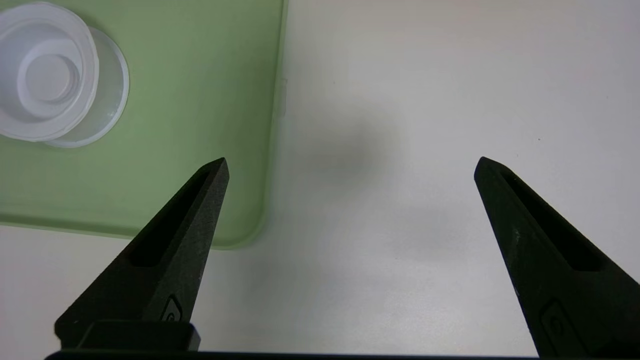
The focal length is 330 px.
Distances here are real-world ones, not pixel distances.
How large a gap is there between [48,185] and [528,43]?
1.348ft

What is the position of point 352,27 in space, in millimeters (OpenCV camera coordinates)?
(24, -125, 262)

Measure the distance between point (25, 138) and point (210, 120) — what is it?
0.135 meters

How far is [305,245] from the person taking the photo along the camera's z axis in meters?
0.255

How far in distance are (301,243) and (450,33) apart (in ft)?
0.669

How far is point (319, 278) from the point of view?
25.3 centimetres

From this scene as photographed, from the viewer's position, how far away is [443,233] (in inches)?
9.77

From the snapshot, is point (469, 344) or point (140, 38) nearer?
point (469, 344)

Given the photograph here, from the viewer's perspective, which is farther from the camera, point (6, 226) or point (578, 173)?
point (6, 226)

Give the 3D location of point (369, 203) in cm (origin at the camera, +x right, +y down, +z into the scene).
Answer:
(3.7, 1.7, 25.4)

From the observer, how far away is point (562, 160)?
0.245 metres

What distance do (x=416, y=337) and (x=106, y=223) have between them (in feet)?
0.870

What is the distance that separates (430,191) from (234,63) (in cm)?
18.9

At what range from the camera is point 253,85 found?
265 mm

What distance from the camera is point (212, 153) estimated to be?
264mm

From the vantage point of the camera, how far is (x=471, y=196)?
0.814ft

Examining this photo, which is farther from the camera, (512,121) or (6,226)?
(6,226)

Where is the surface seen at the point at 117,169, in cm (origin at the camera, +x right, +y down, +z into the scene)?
(-17.2, -1.1, 27.0)

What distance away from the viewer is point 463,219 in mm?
248

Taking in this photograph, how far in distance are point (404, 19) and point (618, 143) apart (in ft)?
0.617

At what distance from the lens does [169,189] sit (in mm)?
266
